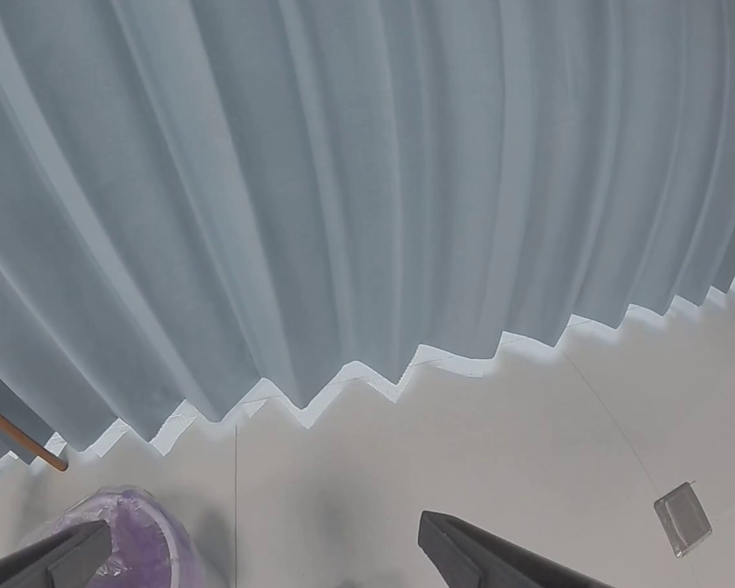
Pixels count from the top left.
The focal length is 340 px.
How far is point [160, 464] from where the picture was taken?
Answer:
About 0.577 metres.
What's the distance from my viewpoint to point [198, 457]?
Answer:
About 0.595 metres.
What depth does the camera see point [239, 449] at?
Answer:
About 0.617 metres.
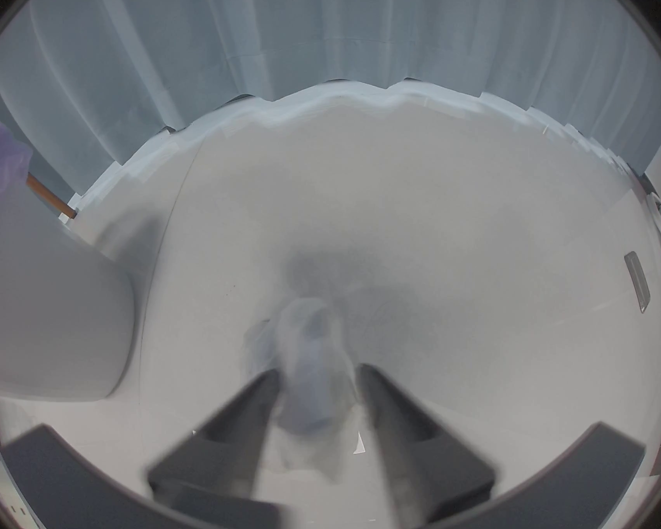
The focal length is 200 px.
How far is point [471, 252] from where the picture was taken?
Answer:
About 0.175 metres.
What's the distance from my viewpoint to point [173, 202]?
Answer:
About 0.242 metres.
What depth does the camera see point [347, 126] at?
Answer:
About 0.286 metres.
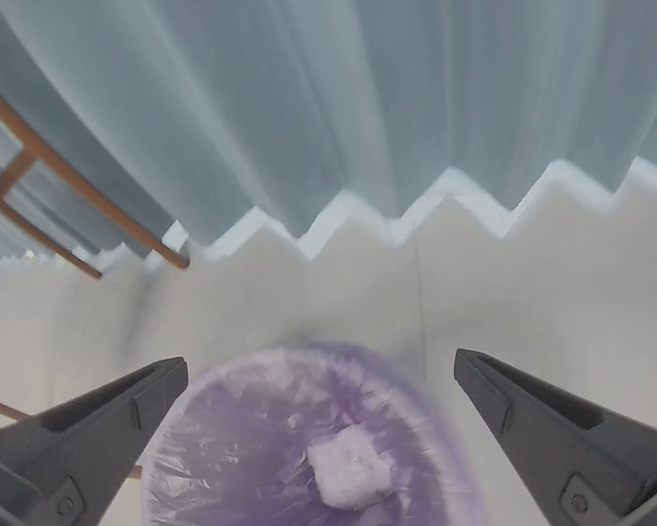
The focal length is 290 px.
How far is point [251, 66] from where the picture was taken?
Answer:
About 0.294 metres.
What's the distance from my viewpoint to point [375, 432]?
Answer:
About 0.168 metres.
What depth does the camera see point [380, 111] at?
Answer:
About 0.300 metres.
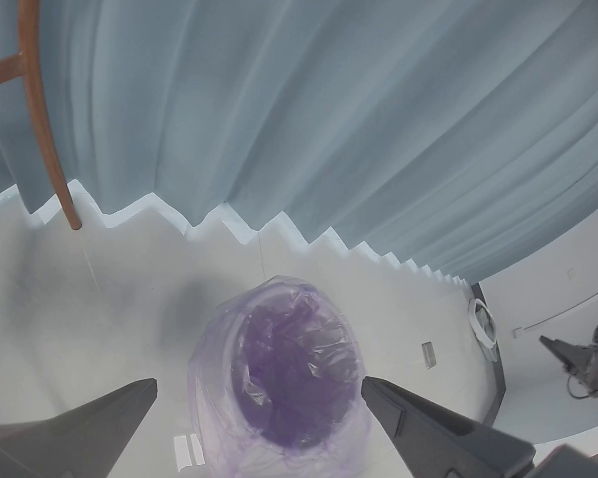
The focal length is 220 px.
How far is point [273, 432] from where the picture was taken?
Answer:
About 0.196 metres.
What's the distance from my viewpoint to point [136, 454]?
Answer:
About 0.202 metres.
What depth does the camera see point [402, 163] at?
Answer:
About 0.497 metres.
